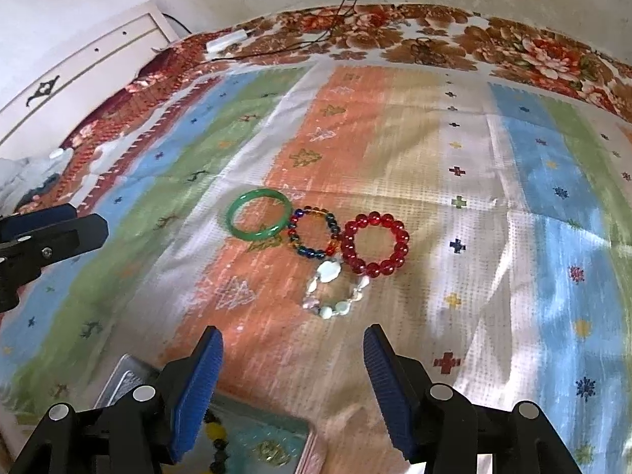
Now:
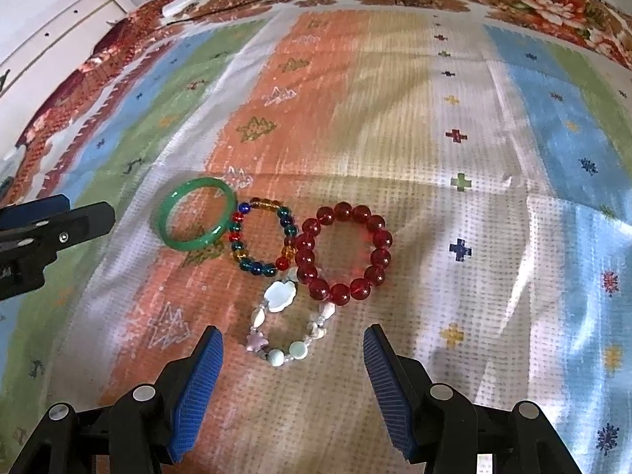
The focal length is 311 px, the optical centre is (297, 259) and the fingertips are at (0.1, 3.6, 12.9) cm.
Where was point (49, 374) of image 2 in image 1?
[107, 332]
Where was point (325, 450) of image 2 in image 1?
[363, 380]
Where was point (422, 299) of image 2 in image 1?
[431, 275]
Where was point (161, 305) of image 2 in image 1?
[228, 278]
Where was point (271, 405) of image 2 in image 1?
[320, 347]
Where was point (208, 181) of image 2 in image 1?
[267, 192]
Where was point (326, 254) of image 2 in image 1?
[362, 244]
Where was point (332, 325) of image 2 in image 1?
[367, 292]
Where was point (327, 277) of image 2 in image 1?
[363, 258]
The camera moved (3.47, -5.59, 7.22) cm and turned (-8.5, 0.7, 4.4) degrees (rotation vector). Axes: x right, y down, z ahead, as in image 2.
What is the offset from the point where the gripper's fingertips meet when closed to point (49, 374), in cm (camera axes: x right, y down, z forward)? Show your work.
Same point in image 1: (107, 332)
Lens distortion: too large to triangulate
Depth by eye ≈ 20.3 cm
Right of the camera ≈ -23.0 cm
Down from the camera ≈ 10.7 cm
Offset = (right, down, depth) - fingertips = (-23.0, 10.7, 20.3) - (0.1, 3.6, 12.9) = (-23.1, 7.1, 7.4) cm
Between the fingers? no
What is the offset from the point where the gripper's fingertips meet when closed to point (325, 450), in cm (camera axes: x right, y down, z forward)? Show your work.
Same point in image 1: (363, 380)
Lens distortion: too large to triangulate
Depth by eye ≈ 15.1 cm
Right of the camera ≈ 1.6 cm
Down from the camera ≈ 10.8 cm
Offset = (right, down, depth) - fingertips = (1.6, 10.8, 15.1) - (0.1, 3.6, 12.9) = (1.5, 7.2, 2.2) cm
Between the fingers? no
